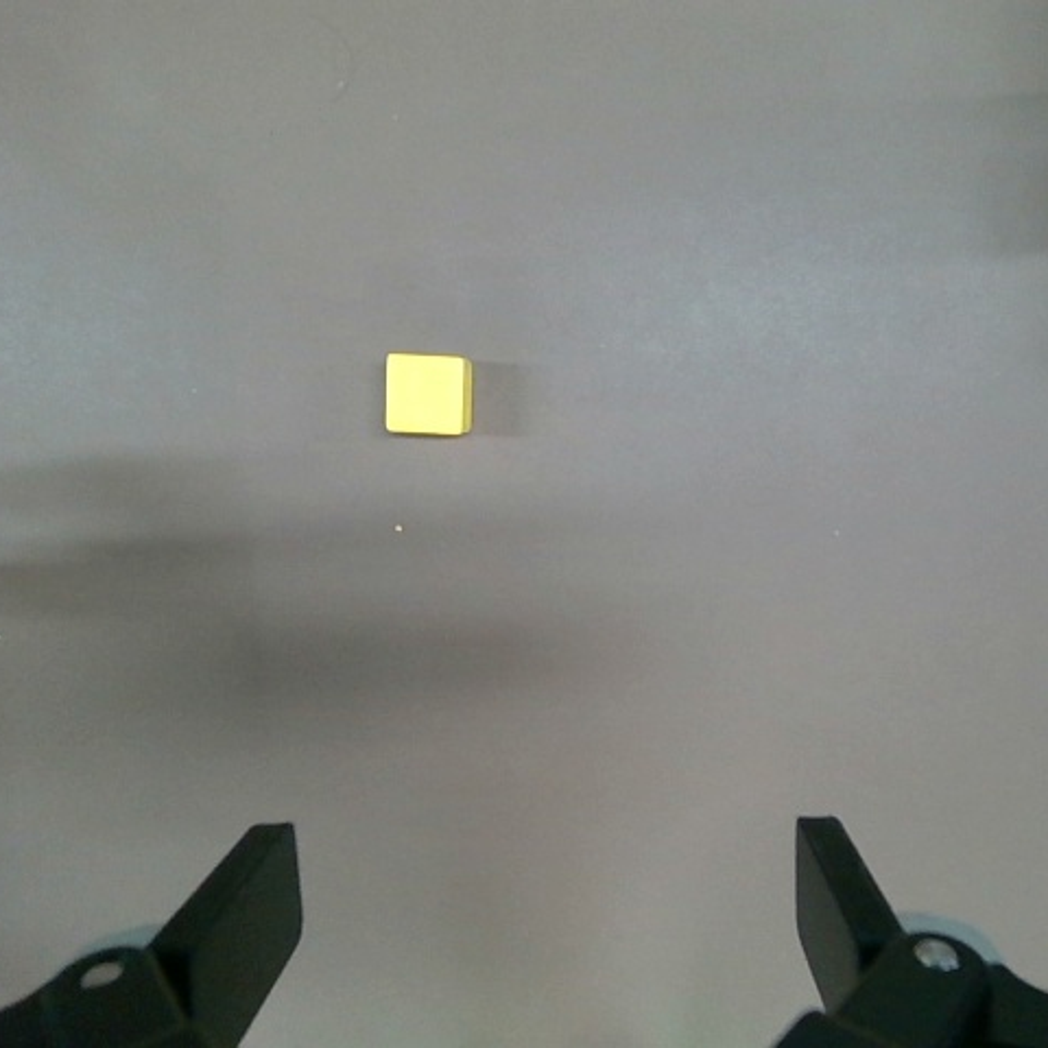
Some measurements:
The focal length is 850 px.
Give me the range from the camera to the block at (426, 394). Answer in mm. Roughly 541 millimetres.
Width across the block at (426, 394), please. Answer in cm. That'd be about 5.6 centimetres.
